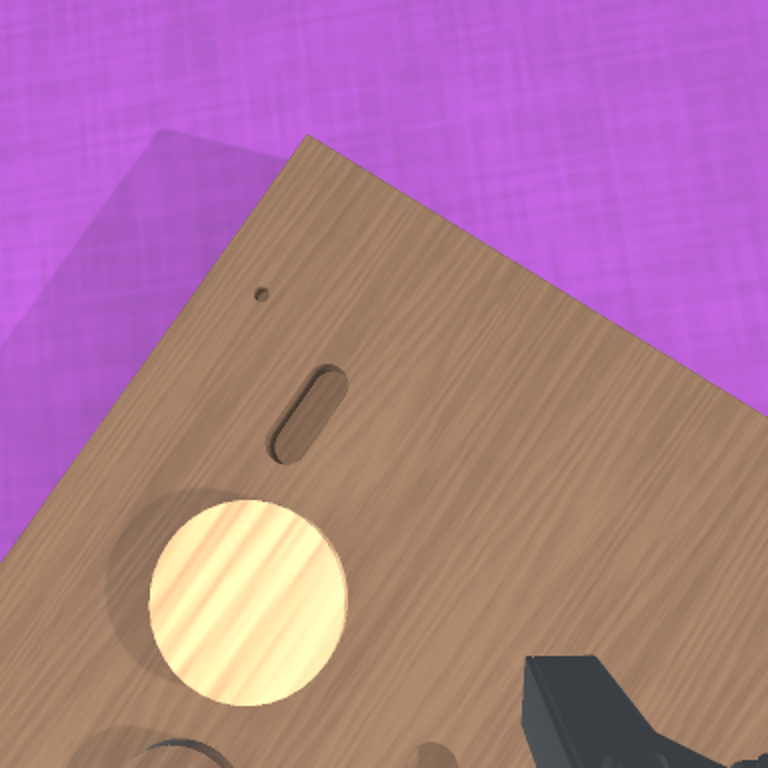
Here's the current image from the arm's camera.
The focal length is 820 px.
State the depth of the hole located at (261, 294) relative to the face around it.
0.5 cm
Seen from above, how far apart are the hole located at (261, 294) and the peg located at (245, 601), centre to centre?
8.3 cm
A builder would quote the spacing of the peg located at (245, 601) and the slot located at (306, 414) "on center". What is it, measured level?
5.1 cm
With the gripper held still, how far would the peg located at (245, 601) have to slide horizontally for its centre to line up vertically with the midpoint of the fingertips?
1.3 cm
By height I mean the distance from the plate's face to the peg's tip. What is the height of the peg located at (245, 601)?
0.7 cm
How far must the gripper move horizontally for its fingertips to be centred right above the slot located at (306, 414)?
5.1 cm
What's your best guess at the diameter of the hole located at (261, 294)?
0.4 cm
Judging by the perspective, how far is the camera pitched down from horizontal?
80°
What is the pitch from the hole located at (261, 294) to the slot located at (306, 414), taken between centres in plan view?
3.6 cm
